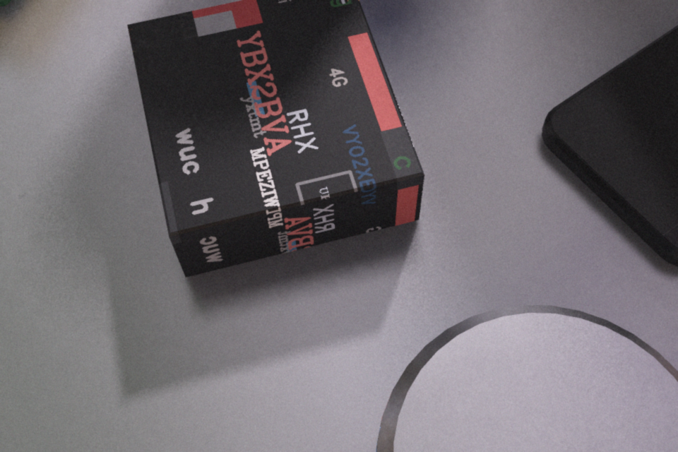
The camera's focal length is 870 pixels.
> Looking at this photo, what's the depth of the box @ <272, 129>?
263 millimeters
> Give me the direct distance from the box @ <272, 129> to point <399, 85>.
63 millimeters
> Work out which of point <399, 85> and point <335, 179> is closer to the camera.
Point <335, 179>
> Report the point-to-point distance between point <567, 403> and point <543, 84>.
132 millimeters
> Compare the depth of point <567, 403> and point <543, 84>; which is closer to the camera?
Point <567, 403>
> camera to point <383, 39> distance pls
316 millimeters
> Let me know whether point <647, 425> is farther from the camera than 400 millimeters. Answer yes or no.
No
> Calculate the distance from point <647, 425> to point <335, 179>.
108 millimeters
